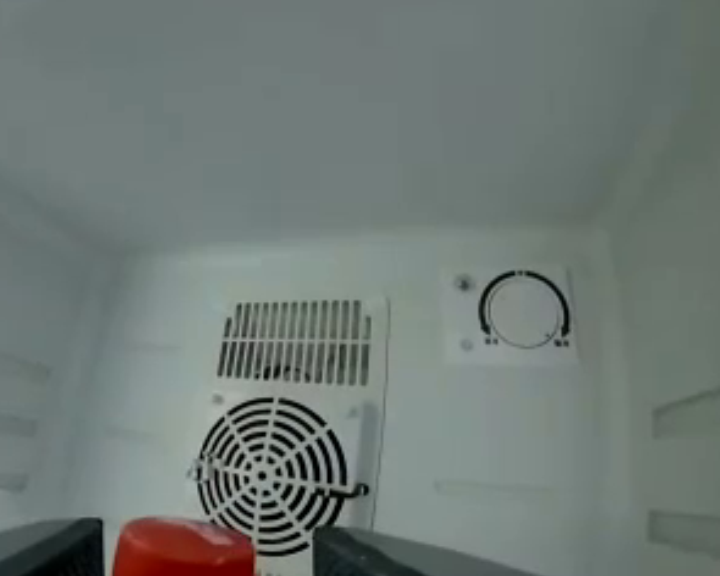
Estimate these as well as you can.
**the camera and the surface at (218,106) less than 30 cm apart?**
yep

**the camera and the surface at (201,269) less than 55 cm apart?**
yep

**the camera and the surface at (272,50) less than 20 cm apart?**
yep

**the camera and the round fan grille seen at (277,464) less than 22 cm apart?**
yep

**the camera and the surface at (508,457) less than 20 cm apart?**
yep

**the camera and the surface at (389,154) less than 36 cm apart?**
yep

